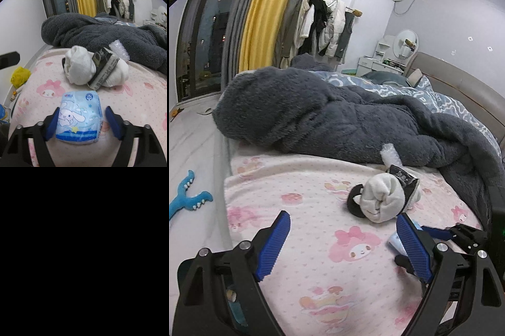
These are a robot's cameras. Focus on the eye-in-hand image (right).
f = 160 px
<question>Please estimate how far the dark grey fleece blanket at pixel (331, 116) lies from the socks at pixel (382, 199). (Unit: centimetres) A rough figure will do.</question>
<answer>19</answer>
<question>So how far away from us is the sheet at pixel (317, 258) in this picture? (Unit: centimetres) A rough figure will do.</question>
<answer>16</answer>
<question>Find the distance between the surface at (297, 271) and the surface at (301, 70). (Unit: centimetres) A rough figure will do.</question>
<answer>31</answer>
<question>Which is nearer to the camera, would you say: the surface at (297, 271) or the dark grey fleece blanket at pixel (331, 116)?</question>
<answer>surface at (297, 271)</answer>
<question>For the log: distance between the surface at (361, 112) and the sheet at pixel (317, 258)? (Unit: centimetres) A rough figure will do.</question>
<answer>31</answer>
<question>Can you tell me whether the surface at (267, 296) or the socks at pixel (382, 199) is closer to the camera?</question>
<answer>surface at (267, 296)</answer>
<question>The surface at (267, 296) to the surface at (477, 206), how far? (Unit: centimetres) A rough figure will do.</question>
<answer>47</answer>
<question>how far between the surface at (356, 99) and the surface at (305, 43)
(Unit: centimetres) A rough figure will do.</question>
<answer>145</answer>
